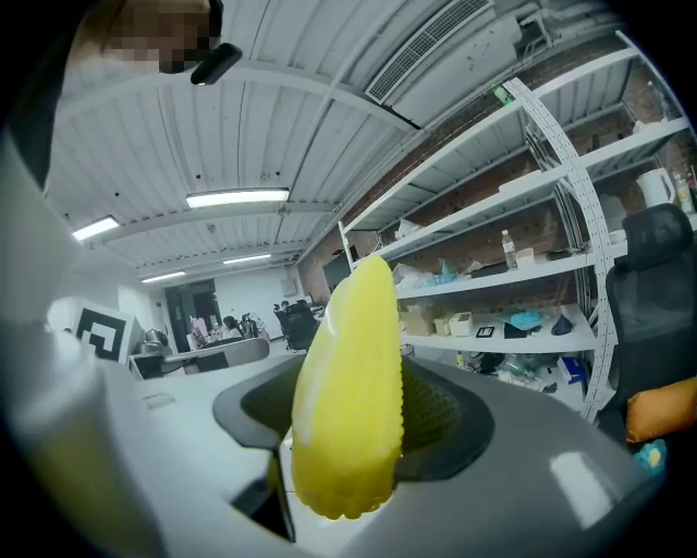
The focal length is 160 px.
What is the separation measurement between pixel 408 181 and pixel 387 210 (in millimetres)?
552

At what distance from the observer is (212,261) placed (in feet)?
10.706

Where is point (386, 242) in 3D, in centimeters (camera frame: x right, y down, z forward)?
(45.9, -43.1, 213.0)

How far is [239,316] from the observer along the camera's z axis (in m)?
4.372

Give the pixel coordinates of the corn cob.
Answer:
(350, 391)

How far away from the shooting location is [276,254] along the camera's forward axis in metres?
4.623

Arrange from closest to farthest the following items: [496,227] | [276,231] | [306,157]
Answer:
[496,227]
[306,157]
[276,231]

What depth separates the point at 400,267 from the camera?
4.612ft

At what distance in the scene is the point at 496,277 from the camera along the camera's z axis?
2.342ft

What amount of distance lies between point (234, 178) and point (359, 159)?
5.441ft

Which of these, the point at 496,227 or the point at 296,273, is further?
the point at 296,273

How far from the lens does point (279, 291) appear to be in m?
5.152

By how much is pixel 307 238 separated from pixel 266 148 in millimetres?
3037

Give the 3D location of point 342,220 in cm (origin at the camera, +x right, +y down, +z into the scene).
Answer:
(-17.0, -100.1, 293.5)

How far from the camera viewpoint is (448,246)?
147.6 cm

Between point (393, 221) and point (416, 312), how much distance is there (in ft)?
3.832

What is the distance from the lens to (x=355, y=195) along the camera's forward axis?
89.85 inches

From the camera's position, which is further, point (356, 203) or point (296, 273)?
point (296, 273)
